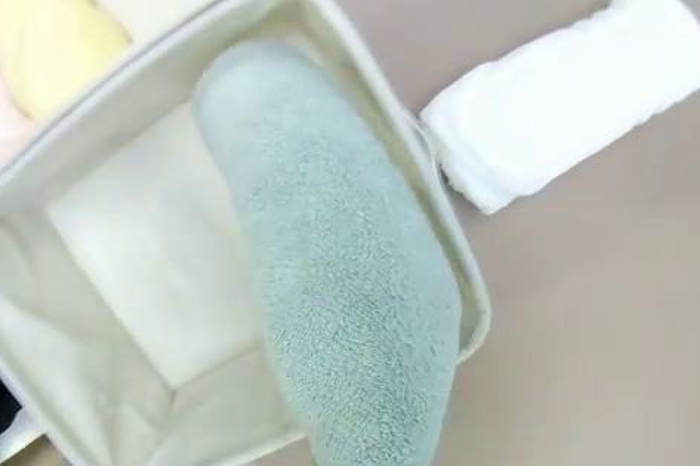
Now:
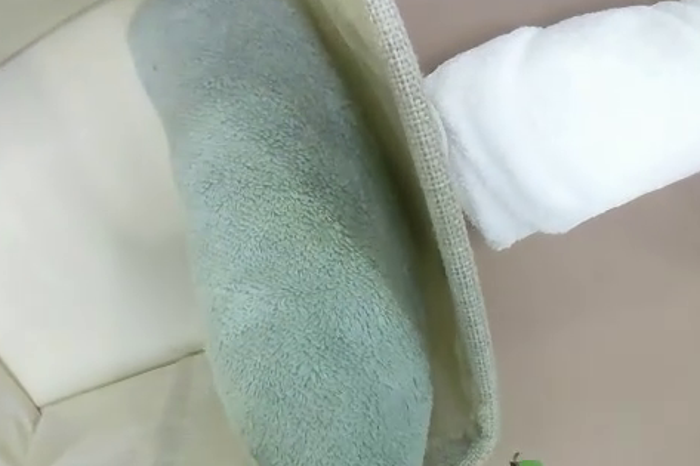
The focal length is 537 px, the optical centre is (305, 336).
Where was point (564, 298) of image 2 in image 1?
[563, 255]
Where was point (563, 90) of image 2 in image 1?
[510, 100]
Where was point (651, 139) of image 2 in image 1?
[580, 119]
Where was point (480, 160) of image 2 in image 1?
[464, 155]
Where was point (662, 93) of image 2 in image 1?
[580, 86]
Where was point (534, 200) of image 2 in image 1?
[505, 174]
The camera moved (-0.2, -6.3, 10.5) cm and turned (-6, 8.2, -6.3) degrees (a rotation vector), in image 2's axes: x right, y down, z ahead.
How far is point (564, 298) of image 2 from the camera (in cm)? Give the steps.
Same point in image 1: (563, 255)
Lens distortion: too large to triangulate
Depth ≈ 29.9 cm
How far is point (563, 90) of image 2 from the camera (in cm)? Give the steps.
Same point in image 1: (510, 100)
Lens distortion: too large to triangulate
Depth ≈ 17.4 cm
